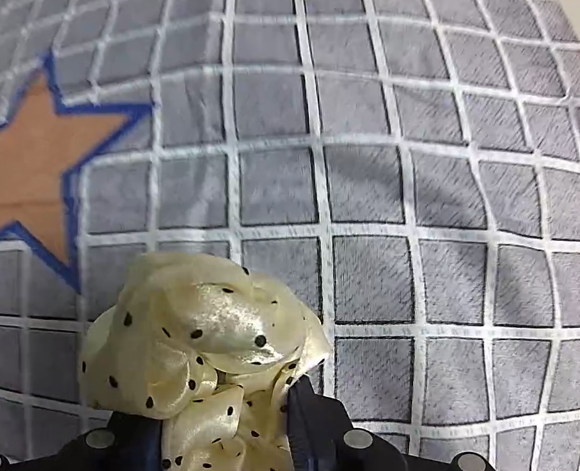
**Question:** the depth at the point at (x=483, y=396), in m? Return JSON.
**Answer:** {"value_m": 0.141}

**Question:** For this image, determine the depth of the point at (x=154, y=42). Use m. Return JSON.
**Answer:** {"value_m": 0.185}

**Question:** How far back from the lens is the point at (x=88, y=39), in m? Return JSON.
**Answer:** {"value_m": 0.190}

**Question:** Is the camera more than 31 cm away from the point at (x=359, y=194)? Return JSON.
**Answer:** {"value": false}

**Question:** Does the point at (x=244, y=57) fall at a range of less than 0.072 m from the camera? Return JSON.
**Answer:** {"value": false}

